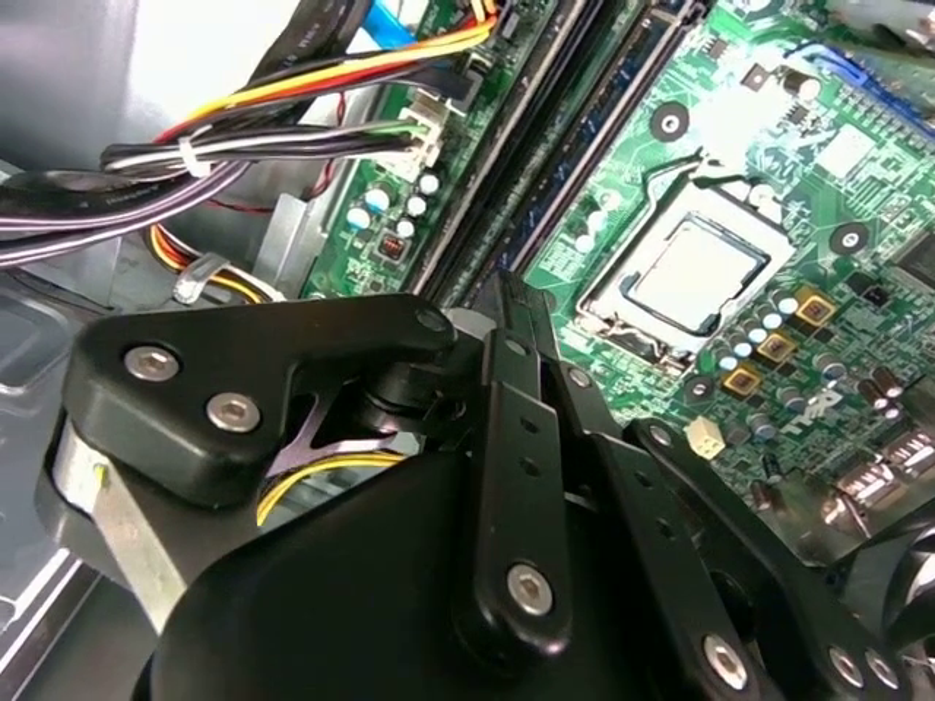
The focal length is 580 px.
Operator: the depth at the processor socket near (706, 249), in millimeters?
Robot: Its depth is about 194 millimeters.
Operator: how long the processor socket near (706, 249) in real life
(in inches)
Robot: That's around 2.8 inches.
